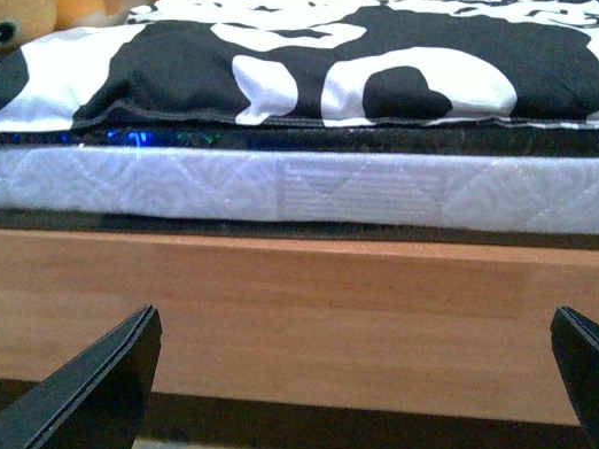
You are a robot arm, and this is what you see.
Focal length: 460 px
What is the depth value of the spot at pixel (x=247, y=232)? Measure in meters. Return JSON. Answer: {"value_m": 0.313}
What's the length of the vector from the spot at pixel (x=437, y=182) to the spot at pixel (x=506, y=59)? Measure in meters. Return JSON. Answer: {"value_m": 0.090}
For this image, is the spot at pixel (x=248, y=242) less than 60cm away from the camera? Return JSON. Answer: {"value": true}
